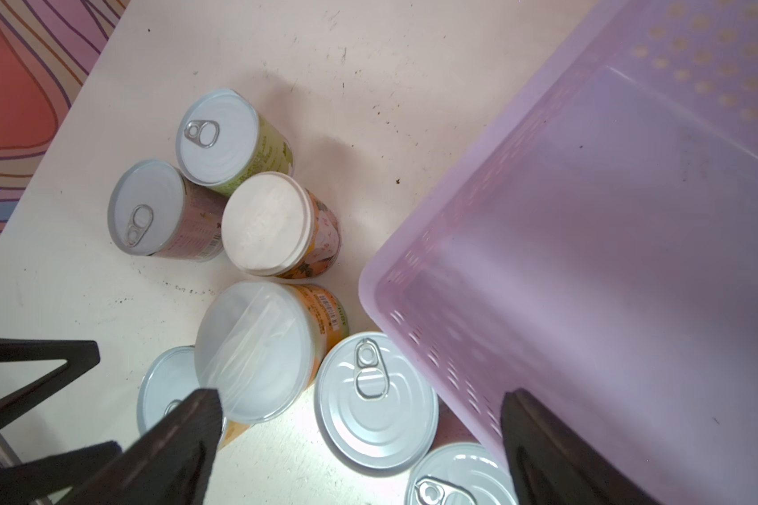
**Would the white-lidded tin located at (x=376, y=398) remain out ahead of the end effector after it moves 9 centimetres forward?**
No.

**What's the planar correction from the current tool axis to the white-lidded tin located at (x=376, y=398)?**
Go 0.5 centimetres right and 7.5 centimetres down.

